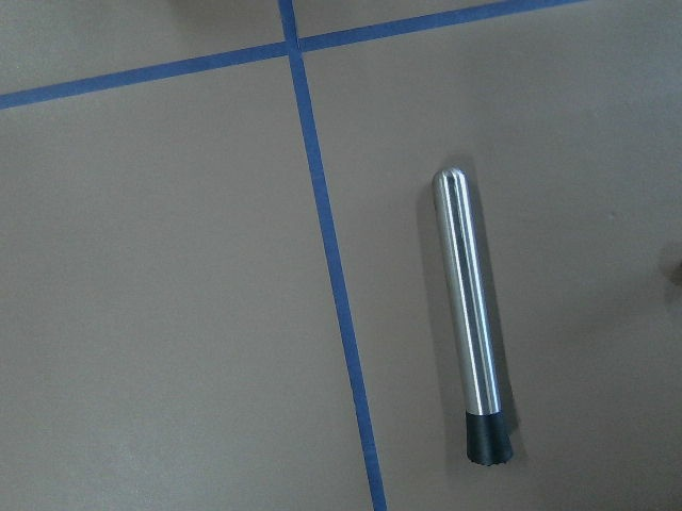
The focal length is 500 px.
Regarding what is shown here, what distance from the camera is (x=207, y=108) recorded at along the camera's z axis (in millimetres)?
352

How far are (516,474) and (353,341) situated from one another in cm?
16.0

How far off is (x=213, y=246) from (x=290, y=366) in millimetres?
104

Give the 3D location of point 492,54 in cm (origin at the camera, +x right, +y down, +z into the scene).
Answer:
(10.8, -14.5, 35.3)

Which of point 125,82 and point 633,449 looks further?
point 633,449

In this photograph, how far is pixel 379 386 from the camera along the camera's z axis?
367 millimetres

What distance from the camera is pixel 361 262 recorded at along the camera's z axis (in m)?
0.361

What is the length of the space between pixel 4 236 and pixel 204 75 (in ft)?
0.606

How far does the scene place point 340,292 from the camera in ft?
1.187

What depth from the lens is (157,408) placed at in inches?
14.37

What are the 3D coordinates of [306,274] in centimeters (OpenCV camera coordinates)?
(-2.6, 1.1, 36.1)

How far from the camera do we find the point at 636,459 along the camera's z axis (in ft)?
1.226

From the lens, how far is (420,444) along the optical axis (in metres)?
0.370

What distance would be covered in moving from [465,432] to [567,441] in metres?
0.078

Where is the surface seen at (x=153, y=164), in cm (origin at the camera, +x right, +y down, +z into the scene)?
(-13.4, -6.7, 35.4)

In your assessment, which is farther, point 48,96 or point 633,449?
point 633,449

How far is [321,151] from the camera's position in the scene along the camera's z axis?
35.5cm

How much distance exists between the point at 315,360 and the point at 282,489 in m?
0.101

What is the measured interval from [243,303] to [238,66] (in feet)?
0.556

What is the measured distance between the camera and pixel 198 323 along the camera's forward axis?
0.362 metres
